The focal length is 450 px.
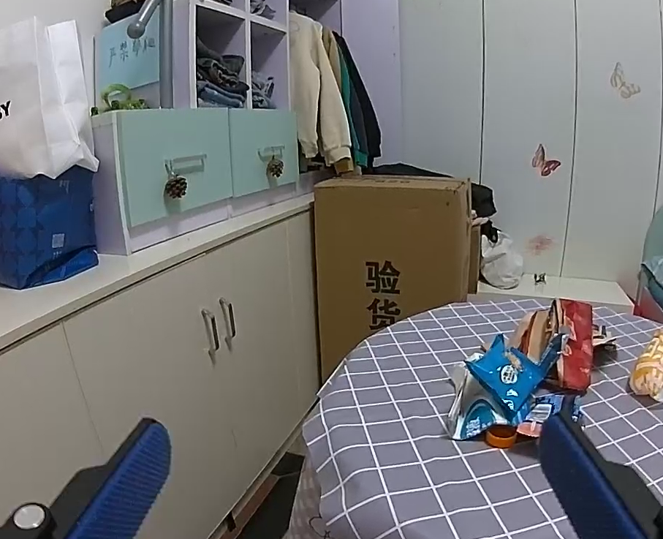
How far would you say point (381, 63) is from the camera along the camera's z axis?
1.764m

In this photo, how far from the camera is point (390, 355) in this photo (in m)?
0.563

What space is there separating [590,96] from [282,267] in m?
1.427

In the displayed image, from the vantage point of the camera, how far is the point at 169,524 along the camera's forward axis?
2.709 ft

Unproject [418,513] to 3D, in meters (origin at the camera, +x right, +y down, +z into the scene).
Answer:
(0.066, 0.187, 0.306)

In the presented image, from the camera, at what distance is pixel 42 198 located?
2.232 feet

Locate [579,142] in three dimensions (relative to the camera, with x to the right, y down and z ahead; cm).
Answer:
(102.2, -54.4, 161.6)

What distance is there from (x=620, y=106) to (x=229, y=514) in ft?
6.707

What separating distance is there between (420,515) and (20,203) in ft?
2.552

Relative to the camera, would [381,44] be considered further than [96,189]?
Yes

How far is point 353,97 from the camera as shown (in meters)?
1.537

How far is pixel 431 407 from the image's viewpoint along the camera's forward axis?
1.455 feet

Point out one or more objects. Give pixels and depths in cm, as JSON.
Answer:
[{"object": "cardboard box", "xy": [393, 251], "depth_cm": 130.5}, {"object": "blue bag", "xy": [503, 382], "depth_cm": 39.3}, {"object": "counter", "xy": [8, 314], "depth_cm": 56.3}]

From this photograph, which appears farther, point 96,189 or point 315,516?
point 96,189

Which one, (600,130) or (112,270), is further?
(600,130)

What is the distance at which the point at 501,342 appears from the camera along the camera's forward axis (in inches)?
17.58

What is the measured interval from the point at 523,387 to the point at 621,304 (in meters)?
1.376

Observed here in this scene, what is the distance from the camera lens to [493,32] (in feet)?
5.306
